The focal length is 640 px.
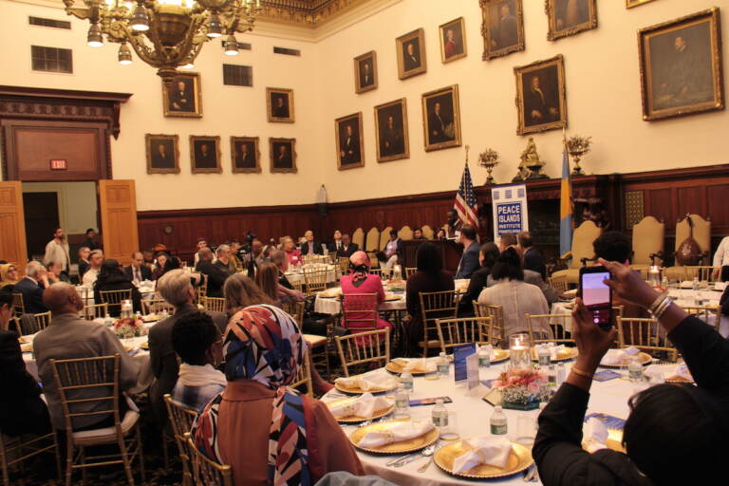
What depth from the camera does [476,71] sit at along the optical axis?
588 inches

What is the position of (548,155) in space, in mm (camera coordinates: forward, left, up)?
(13438, -3832, 1832)

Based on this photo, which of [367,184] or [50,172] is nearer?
[50,172]

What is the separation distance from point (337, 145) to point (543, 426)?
18168 mm

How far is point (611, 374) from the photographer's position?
3.68 metres

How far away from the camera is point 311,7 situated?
64.7 ft

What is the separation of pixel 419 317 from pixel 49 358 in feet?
12.2

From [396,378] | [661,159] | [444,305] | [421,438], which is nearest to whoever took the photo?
[421,438]

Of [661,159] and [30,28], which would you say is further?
[30,28]

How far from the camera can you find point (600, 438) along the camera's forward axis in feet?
8.23

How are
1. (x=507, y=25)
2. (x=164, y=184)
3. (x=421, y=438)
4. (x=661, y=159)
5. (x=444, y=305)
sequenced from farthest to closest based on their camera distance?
(x=164, y=184), (x=507, y=25), (x=661, y=159), (x=444, y=305), (x=421, y=438)

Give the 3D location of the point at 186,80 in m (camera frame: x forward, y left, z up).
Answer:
(17.80, 4.92, 4.50)

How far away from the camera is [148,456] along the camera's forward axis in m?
5.43

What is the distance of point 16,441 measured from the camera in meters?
4.82

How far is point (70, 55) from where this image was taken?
52.9ft

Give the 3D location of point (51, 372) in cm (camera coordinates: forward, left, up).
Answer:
(452, 220, -91)

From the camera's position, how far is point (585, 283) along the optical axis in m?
2.14

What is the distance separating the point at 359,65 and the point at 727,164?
10.6m

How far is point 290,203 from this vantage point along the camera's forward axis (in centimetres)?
1973

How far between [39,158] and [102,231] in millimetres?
2245

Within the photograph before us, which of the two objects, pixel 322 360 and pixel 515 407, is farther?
pixel 322 360

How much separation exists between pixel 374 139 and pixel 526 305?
42.8 feet

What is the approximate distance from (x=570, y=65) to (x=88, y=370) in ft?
37.0
